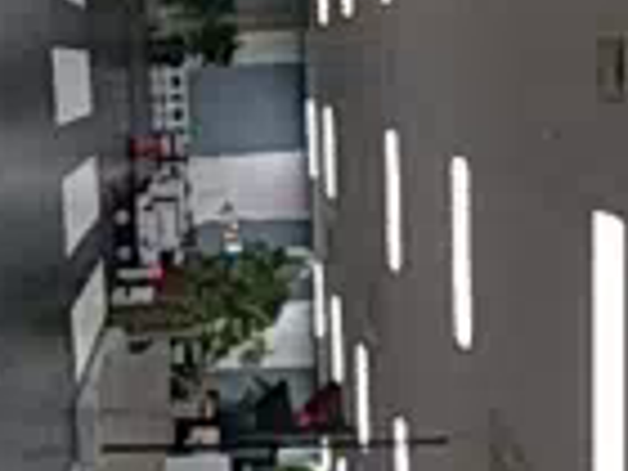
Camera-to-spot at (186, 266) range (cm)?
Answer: 958 cm.
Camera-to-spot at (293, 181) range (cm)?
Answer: 1056 cm.
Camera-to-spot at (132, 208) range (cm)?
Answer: 990 cm.
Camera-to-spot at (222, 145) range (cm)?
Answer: 1040 cm.
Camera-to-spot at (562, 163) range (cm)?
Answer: 493 cm.
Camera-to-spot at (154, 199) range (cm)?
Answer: 1003 cm.
